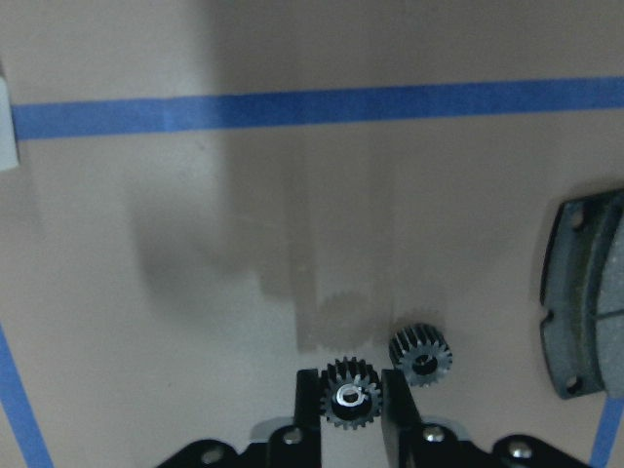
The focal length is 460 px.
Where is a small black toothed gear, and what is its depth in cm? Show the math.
Location: (349, 380)
Edge pixels: (351, 359), (351, 427)
Apparent size = 427 − 359 = 68 px
Real size ≈ 2.3 cm
Distance from the camera = focal length × real size / apparent size = 460 × 2.3 / 68 = 15.6 cm
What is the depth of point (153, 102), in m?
0.14
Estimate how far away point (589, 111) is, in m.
0.15
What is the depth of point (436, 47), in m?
0.14
